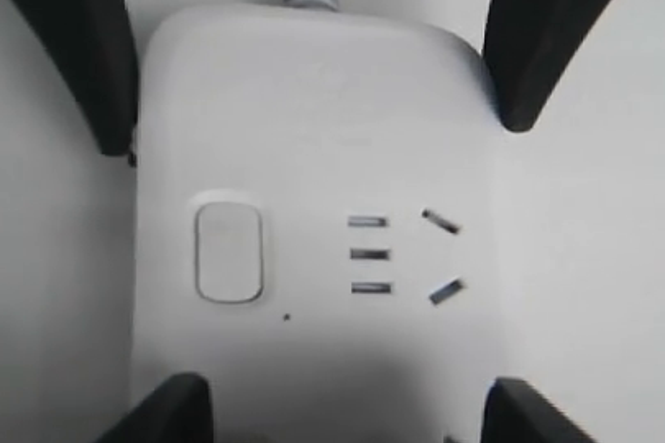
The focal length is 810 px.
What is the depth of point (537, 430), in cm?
9.8
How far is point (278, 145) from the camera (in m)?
0.150
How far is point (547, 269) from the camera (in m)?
0.190
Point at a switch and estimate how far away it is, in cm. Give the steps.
Position in the image: (230, 278)
Edges: (229, 202), (229, 302)
Apparent span = 302 - 202 = 100 px
Real span: about 1.8 cm
Distance = focal length * real span / apparent span = 810 * 1.8 / 100 = 14.6 cm
